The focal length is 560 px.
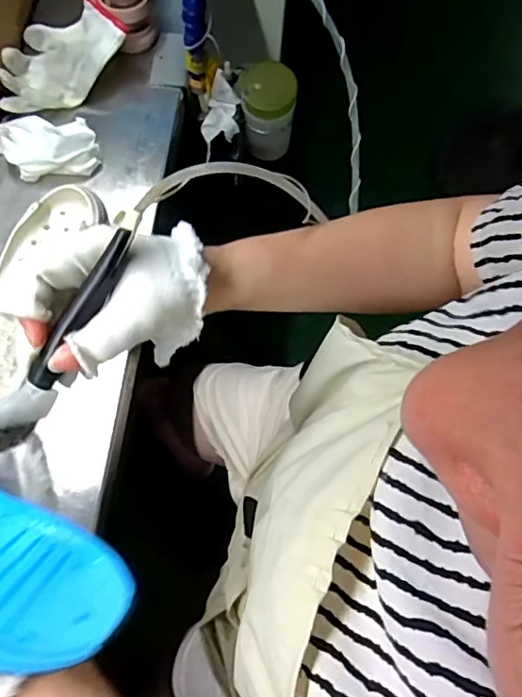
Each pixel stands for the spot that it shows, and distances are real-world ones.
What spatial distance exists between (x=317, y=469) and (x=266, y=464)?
234 millimetres

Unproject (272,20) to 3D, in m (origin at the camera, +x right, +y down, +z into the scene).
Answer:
(0.021, -0.584, 0.975)

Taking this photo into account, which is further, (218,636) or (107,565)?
(218,636)

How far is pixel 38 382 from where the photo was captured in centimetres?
31.0

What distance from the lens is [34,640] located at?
0.32m

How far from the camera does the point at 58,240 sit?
60.5 centimetres

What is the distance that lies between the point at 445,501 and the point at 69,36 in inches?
28.85

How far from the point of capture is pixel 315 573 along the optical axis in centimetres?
25.3

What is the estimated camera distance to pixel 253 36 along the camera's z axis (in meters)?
1.00

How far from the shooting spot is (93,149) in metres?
0.65

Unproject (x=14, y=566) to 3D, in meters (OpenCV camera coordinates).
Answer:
(-0.155, 0.136, 0.353)

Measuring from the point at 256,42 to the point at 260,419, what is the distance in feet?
2.38

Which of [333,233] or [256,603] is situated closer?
[256,603]

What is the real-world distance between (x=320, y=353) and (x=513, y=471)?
11.14 inches

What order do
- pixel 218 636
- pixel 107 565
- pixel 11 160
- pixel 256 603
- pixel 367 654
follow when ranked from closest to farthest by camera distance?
pixel 367 654 → pixel 256 603 → pixel 107 565 → pixel 218 636 → pixel 11 160

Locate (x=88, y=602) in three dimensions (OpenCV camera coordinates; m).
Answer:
(-0.104, 0.152, 0.342)

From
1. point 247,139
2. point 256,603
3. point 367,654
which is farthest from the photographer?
point 247,139

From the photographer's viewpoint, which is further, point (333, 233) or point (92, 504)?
point (92, 504)

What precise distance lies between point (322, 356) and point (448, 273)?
113mm

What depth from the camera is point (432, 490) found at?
243mm

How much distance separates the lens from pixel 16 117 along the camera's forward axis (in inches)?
25.96

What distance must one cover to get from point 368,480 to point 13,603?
0.23 m

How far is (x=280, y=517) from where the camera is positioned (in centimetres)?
29.8
